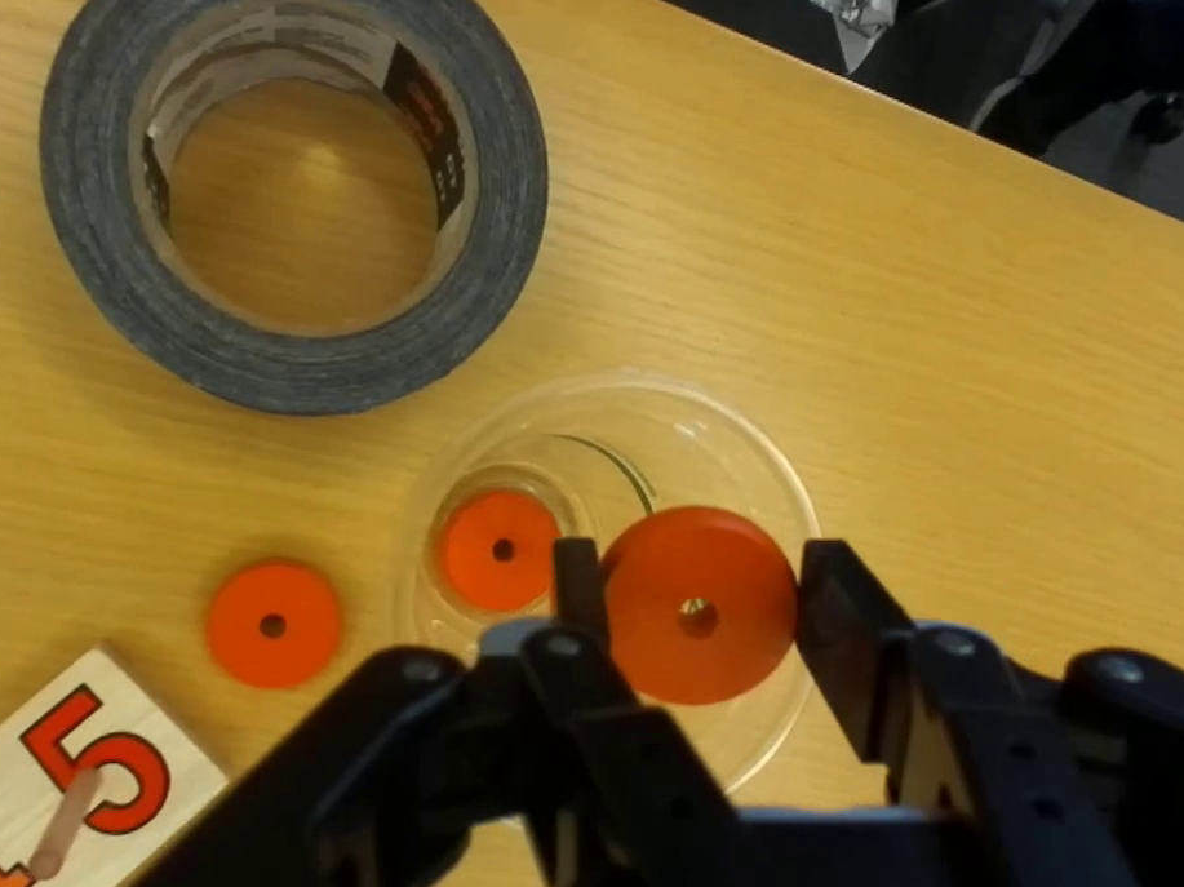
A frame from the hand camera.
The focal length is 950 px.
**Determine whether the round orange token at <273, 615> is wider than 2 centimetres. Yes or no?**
yes

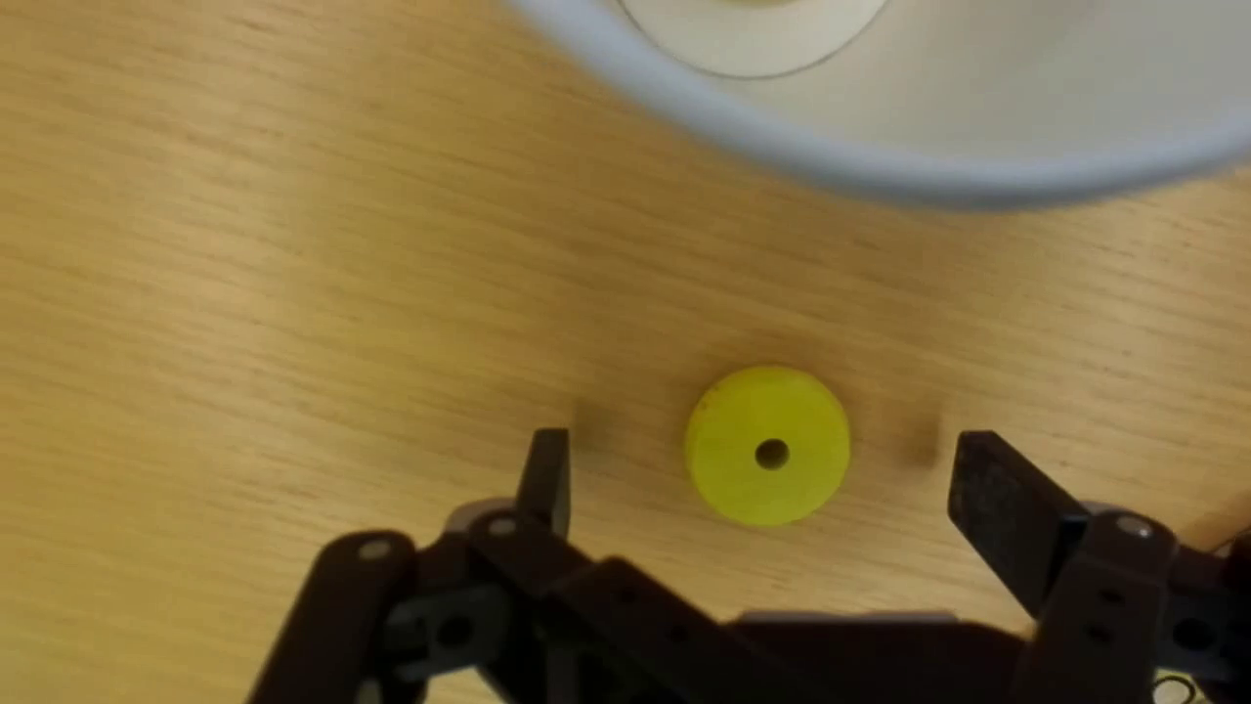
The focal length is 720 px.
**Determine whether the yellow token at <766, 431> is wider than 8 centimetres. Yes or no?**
no

